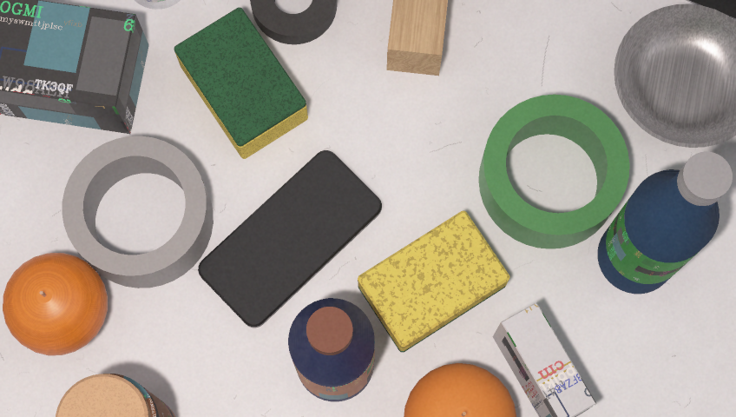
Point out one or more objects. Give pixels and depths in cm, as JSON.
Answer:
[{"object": "bottle", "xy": [664, 224], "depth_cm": 89.6}]

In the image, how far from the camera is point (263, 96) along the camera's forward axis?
104.9 centimetres

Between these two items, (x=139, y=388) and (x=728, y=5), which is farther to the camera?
(x=728, y=5)

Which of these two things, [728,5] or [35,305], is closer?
[35,305]

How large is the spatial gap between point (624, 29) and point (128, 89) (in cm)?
39.6

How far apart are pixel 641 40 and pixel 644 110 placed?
0.057 meters

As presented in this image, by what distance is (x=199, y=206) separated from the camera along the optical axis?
102.0cm

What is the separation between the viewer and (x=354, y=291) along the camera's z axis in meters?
1.053

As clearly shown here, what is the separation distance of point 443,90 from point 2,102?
1.124 ft

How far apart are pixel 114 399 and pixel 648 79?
49.1 centimetres

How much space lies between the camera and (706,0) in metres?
1.613

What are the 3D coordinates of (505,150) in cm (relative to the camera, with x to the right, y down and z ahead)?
(10.3, -4.3, 103.1)

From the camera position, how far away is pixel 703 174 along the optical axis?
2.743 feet

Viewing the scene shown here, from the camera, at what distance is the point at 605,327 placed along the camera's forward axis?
104.6 cm

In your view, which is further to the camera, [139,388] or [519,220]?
[519,220]

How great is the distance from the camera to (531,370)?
0.968m

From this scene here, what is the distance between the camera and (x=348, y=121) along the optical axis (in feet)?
3.566

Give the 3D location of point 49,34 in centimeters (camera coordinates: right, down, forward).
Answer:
(-24.0, -13.1, 103.4)
